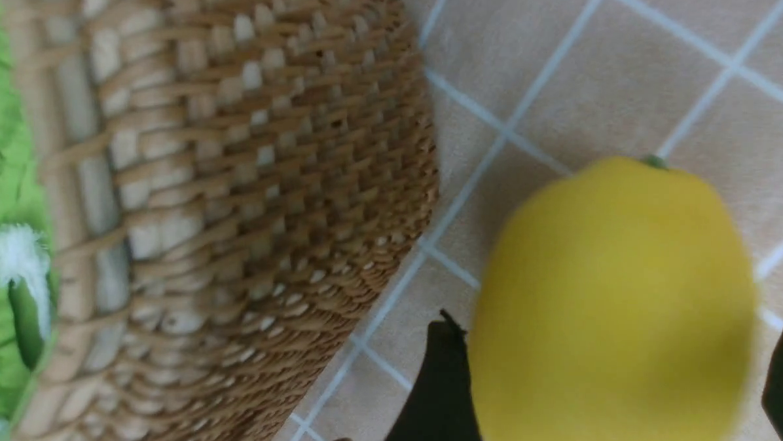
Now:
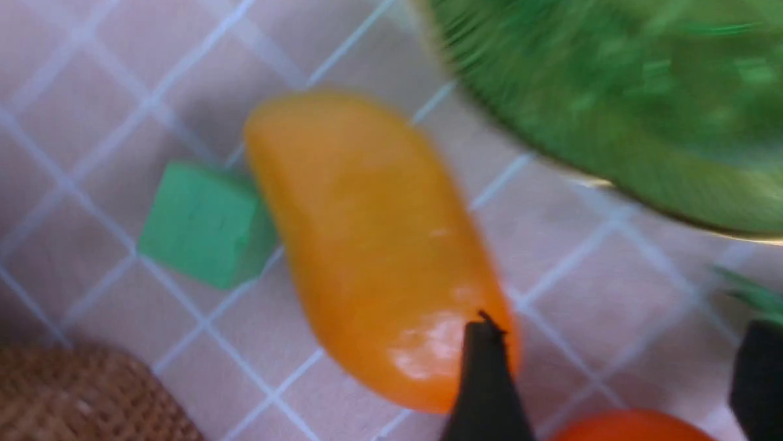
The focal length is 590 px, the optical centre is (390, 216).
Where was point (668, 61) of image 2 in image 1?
out of view
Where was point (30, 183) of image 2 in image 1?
out of view
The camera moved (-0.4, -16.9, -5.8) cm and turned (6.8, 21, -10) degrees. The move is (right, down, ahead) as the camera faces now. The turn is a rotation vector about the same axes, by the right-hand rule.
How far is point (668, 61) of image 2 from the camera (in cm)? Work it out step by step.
Same point in image 1: out of view, so can't triangulate
Depth by eye ≈ 23.1 cm
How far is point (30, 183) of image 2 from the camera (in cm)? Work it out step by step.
Same point in image 1: out of view, so can't triangulate
Depth by eye ≈ 25.0 cm
